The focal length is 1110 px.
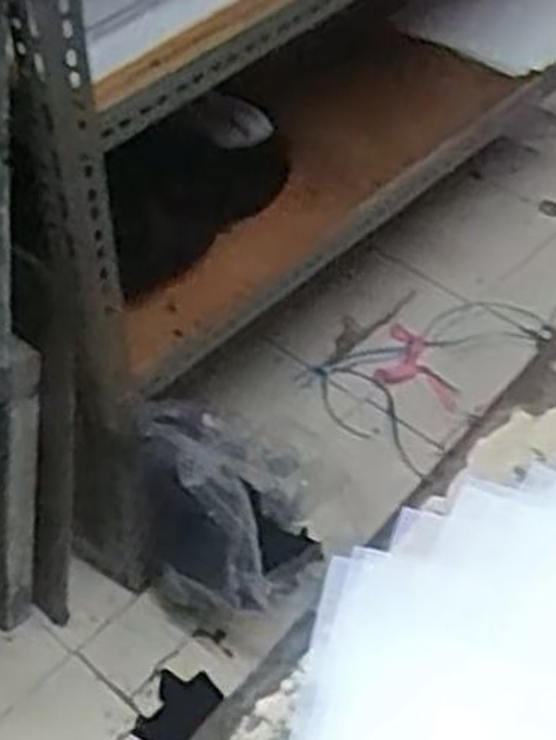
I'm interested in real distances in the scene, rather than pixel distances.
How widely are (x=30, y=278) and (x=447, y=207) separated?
102.9 centimetres

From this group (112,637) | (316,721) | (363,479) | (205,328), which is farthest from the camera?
(363,479)

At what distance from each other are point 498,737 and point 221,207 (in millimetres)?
837

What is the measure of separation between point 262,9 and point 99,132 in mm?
204

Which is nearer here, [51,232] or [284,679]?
[284,679]

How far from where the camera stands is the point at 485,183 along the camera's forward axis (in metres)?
2.025

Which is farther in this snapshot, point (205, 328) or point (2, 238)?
point (205, 328)

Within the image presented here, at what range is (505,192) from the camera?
199.3 centimetres

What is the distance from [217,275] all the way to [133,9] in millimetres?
329

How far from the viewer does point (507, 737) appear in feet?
2.031

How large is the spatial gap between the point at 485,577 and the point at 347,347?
115.3 centimetres

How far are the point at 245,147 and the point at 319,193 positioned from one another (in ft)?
0.356

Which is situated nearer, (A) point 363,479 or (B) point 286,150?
(B) point 286,150

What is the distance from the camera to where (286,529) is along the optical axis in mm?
1428

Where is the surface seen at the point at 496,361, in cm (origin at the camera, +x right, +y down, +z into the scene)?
(33.8, -1.5, 172.8)

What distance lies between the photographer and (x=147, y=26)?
3.708ft

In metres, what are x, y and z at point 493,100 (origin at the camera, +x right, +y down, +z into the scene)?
(0.316, -0.395, 1.624)

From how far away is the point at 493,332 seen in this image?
69.83 inches

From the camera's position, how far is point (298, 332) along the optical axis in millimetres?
1867

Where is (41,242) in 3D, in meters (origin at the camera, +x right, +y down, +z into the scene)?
(-0.234, -0.126, 1.081)

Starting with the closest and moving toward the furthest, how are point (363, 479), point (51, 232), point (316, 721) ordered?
point (316, 721), point (51, 232), point (363, 479)

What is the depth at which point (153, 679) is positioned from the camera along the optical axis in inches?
55.35

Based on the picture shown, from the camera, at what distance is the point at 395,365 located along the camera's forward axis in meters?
1.741
